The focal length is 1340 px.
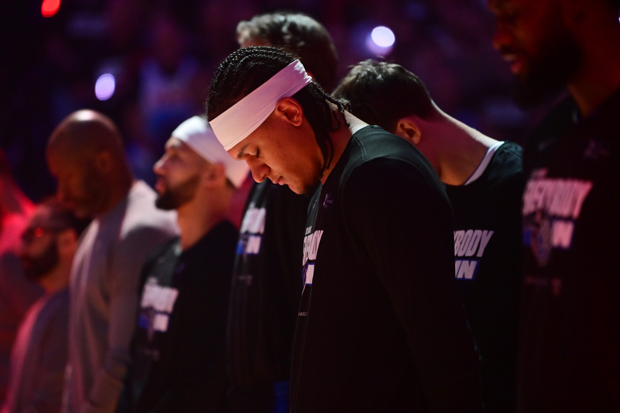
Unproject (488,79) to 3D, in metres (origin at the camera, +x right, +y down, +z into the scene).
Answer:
(1.35, -0.96, 10.08)

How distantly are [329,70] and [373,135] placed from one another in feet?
6.67

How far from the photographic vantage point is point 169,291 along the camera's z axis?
6320 millimetres

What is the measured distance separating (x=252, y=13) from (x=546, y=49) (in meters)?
8.18

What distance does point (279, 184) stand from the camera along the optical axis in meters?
5.10

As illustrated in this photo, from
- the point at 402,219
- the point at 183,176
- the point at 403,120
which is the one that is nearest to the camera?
the point at 402,219

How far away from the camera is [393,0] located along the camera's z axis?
1087cm

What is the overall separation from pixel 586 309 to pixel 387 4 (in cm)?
812

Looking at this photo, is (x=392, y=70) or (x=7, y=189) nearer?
(x=392, y=70)

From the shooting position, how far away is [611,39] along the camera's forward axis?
3107 millimetres

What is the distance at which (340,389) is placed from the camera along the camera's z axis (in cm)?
313

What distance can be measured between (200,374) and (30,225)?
341 centimetres

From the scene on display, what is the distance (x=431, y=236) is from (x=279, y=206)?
2.10m

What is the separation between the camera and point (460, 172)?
4410mm

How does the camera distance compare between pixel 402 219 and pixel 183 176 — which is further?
pixel 183 176

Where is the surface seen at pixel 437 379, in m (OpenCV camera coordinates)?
(0.27, 0.37, 2.89)

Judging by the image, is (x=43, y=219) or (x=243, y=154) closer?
(x=243, y=154)

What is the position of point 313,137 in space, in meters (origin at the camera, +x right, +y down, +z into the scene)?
(0.01, -0.18, 3.58)

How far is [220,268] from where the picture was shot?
20.4 ft

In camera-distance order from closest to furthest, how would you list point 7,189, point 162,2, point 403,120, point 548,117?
point 548,117 < point 403,120 < point 7,189 < point 162,2

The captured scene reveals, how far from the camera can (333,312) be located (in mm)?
3187

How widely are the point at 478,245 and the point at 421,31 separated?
6864 millimetres

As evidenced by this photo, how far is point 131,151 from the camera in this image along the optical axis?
11.4 m
